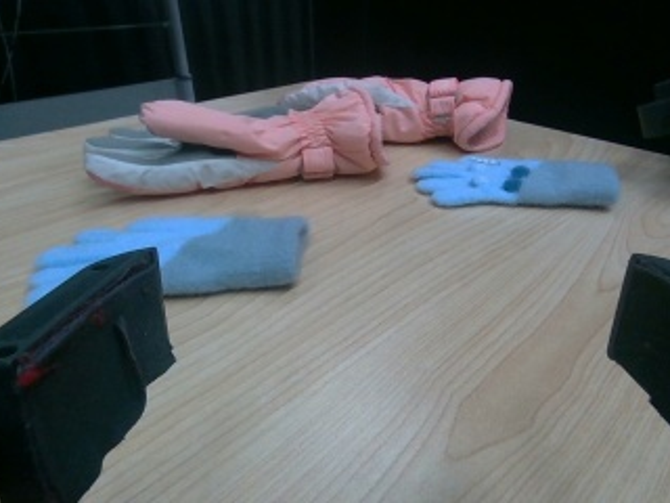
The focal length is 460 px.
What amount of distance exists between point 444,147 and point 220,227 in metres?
0.228

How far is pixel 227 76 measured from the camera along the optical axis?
1629mm

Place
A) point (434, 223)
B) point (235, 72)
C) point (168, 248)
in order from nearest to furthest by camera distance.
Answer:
point (168, 248)
point (434, 223)
point (235, 72)

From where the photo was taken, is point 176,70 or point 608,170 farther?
point 176,70

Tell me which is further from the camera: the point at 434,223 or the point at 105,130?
the point at 105,130

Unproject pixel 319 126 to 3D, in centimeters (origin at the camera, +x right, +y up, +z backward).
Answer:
(-1.1, 8.8, -32.1)

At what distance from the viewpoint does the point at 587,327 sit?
0.643 ft

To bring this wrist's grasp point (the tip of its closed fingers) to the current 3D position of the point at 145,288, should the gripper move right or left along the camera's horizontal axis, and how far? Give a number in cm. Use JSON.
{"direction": "left", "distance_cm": 4.8}

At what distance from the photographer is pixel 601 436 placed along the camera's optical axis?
150 millimetres

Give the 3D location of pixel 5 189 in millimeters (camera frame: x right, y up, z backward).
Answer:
(-236, 44, -329)

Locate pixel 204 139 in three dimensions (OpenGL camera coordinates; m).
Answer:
(-0.086, 0.074, -0.301)

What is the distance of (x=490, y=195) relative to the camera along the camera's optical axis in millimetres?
297

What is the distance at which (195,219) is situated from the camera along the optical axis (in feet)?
0.879

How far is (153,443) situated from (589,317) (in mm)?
185

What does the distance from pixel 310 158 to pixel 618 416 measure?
0.233 meters

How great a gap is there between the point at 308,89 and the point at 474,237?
21.0 centimetres

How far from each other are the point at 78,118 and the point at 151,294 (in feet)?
5.526

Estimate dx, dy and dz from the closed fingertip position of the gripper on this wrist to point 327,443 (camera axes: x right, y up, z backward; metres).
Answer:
(-0.015, -0.056, -0.037)

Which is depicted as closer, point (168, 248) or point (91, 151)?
point (168, 248)

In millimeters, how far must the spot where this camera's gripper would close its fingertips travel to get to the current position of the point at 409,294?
108

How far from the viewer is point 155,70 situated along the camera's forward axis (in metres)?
1.563

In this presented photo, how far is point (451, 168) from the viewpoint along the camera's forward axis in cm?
33.5

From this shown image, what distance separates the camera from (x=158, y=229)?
0.854 ft

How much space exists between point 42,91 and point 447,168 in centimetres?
158.5

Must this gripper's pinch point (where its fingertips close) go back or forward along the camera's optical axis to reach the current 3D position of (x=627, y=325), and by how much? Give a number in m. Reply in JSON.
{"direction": "back", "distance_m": 0.029}

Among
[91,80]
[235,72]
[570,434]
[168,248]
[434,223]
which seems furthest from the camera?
[235,72]

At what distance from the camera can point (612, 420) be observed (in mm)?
155
